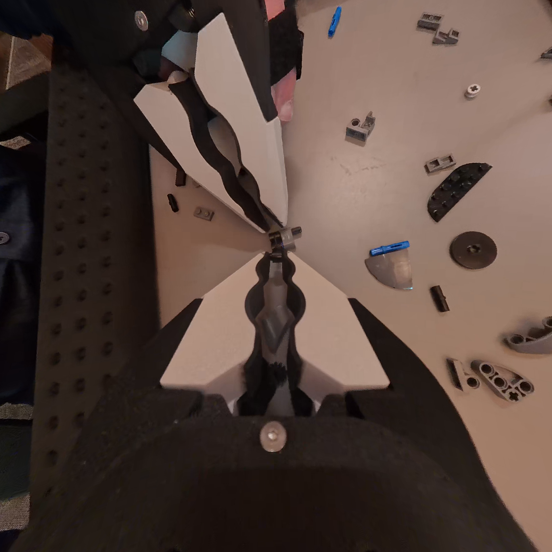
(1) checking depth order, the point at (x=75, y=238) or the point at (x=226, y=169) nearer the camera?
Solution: point at (x=226, y=169)
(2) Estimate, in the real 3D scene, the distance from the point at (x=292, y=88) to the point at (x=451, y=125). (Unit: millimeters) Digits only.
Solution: 115
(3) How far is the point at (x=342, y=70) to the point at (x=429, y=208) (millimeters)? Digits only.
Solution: 137
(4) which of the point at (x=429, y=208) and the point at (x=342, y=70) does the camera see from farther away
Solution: point at (x=342, y=70)
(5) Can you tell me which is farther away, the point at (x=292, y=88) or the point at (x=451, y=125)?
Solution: point at (x=451, y=125)
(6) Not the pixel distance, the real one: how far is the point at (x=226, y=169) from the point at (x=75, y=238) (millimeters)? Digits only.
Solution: 145
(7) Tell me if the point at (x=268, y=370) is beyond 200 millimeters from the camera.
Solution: Nope
